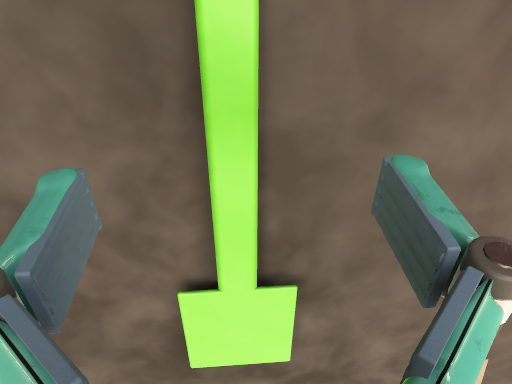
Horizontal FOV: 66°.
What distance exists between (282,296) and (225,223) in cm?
6.5

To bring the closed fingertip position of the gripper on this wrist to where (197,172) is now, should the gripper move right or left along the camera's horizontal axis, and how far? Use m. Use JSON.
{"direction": "left", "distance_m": 0.021}

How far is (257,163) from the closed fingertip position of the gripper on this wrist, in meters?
0.042

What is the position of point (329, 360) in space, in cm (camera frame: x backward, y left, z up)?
(-29.3, -5.4, -12.5)

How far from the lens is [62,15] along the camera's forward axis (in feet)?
0.459

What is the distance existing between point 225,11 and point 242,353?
0.210m

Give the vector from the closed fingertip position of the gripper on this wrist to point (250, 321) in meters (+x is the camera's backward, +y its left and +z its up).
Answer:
(-0.104, -0.003, -0.079)

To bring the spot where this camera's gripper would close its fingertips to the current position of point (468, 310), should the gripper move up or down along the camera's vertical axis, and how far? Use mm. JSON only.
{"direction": "down", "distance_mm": 26}

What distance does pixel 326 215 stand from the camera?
20.7cm

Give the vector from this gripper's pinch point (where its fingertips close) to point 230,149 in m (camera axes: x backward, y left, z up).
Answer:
(-0.030, 0.005, 0.017)

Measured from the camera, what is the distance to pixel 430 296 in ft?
0.354

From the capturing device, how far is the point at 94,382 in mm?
286

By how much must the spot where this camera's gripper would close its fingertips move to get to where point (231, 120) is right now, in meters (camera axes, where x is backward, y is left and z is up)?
(-0.022, 0.004, 0.028)

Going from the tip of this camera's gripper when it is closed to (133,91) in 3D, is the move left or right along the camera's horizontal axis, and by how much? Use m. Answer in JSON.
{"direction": "left", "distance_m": 0.043}

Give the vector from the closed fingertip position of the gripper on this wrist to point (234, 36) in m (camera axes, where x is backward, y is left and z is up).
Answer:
(-0.003, 0.002, 0.054)

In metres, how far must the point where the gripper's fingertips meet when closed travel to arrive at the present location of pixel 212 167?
0.039

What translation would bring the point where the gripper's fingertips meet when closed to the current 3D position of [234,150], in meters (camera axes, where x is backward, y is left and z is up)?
(-0.031, 0.003, 0.017)

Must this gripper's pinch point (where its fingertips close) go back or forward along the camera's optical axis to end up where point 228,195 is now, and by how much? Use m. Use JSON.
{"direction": "forward", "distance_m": 0.045}

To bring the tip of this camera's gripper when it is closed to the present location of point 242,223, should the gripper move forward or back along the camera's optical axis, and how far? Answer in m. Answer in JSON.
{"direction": "forward", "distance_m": 0.056}
